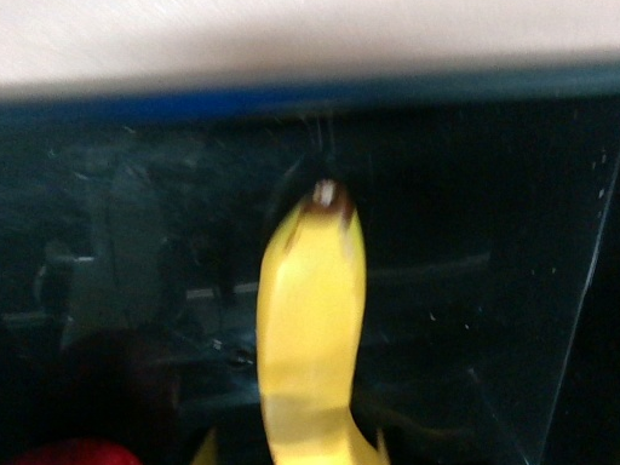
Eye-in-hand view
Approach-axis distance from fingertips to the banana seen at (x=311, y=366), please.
7 mm

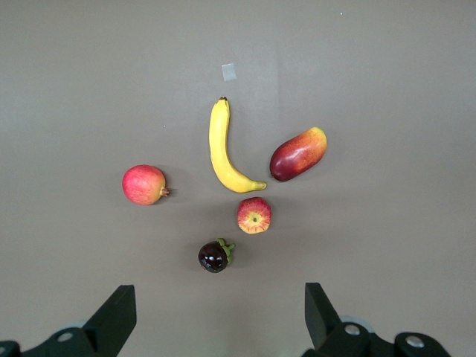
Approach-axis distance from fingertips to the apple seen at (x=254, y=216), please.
361 mm

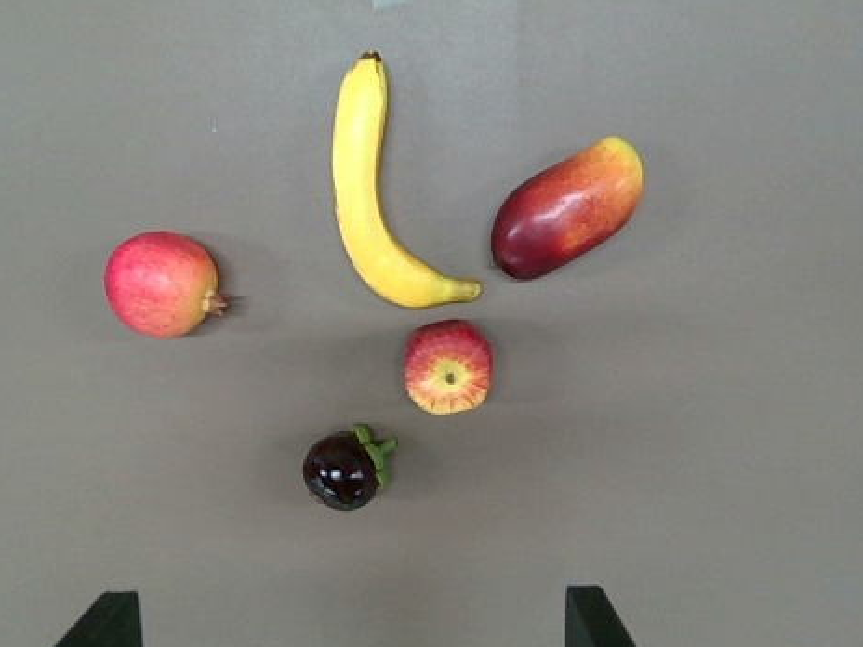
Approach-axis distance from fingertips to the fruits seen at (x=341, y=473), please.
370 mm

